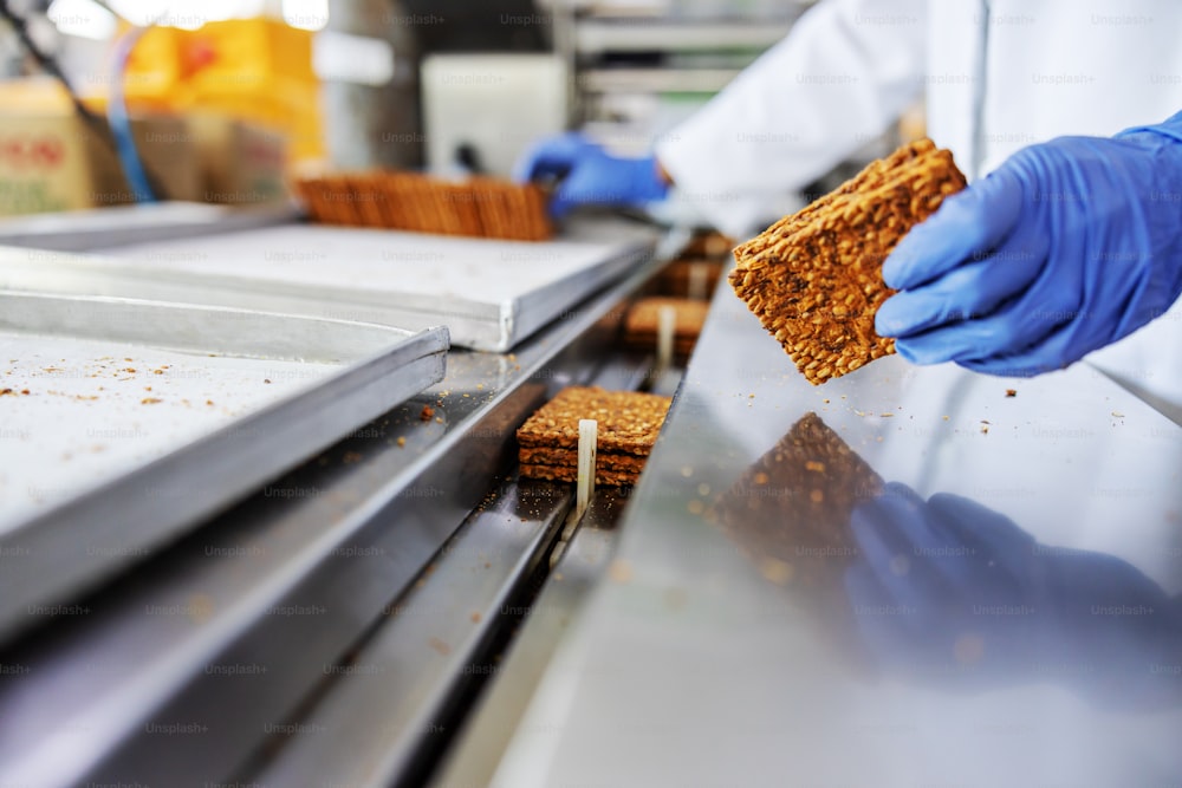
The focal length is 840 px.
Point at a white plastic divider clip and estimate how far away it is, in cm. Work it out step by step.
Location: (586, 463)
Endpoints: (580, 516), (590, 418)
Size in the image = sqrt((590 - 580)^2 + (516 - 418)^2) = 99 px
Real size ≈ 5.3 cm
Depth = focal length * real size / size in the image = 840 * 5.3 / 99 = 45.0 cm
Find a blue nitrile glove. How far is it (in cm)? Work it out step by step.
Location: (590, 174)
Endpoints: (518, 162), (668, 189)
Size in the image = sqrt((668 - 518)^2 + (189 - 162)^2) = 152 px
Real size ≈ 16.6 cm
Depth = focal length * real size / size in the image = 840 * 16.6 / 152 = 91.7 cm
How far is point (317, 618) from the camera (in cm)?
33.8
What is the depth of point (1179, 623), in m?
0.34
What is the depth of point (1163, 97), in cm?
55.5
